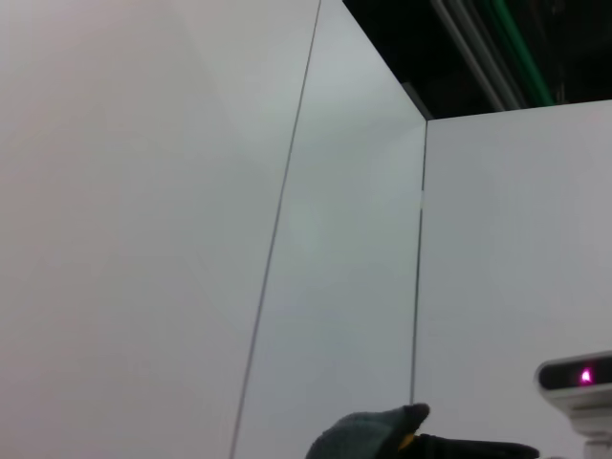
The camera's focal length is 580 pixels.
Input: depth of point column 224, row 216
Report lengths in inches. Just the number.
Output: 28.3
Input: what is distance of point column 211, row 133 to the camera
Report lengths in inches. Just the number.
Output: 28.6
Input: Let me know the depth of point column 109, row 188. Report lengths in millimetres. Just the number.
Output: 586
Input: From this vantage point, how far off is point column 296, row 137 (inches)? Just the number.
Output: 34.8
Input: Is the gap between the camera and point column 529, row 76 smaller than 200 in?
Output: Yes
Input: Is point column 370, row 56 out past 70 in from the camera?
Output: No
